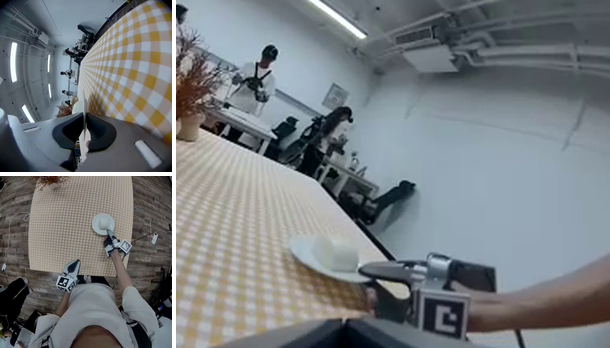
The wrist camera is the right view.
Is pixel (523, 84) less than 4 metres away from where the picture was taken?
yes
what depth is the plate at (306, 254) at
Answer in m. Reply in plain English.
0.34 metres.
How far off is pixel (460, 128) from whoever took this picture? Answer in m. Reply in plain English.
The camera is 3.31 metres from pixel (460, 128).
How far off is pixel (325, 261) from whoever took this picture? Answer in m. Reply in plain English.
Roughly 0.35 metres from the viewpoint.
